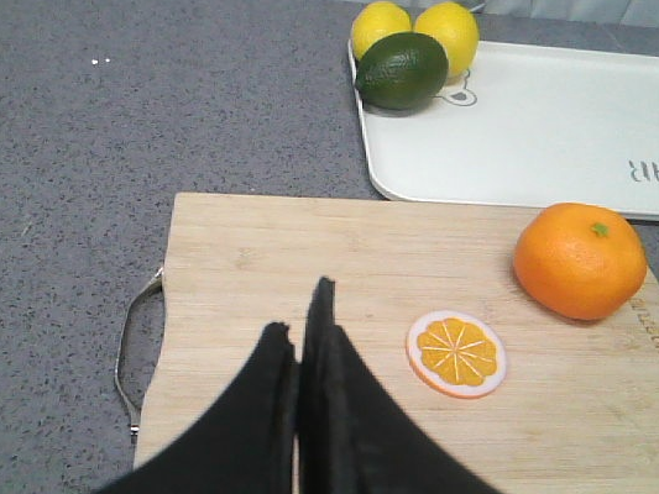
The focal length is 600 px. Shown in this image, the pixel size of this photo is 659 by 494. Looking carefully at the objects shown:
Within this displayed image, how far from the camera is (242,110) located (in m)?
0.521

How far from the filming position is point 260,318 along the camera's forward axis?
1.155ft

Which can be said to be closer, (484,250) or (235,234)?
(235,234)

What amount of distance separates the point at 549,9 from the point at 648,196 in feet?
1.127

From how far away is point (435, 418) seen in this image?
0.326 metres

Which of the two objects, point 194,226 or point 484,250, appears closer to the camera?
point 194,226

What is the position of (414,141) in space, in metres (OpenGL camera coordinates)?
(0.073, 0.091, -0.519)

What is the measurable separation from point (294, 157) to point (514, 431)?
263 millimetres

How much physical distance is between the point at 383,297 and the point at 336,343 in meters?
0.276

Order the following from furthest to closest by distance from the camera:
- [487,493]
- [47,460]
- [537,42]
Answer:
1. [537,42]
2. [47,460]
3. [487,493]

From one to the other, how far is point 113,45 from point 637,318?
49.5 cm

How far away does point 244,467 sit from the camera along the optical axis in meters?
0.067

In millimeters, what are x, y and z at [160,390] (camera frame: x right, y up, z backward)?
(-87, -74, -312)

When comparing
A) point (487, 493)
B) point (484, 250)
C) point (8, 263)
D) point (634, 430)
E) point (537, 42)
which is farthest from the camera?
point (537, 42)

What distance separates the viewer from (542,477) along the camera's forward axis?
31.2 cm

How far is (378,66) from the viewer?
511 mm

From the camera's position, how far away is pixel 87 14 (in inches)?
23.67

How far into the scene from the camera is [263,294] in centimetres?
36.5

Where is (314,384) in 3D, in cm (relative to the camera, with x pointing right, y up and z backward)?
(-0.3, -2.3, -10.3)

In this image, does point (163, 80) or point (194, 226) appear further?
point (163, 80)

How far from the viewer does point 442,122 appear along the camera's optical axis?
54.5 cm

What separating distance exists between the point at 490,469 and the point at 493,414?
32 mm

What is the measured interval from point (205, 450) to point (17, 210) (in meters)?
0.388
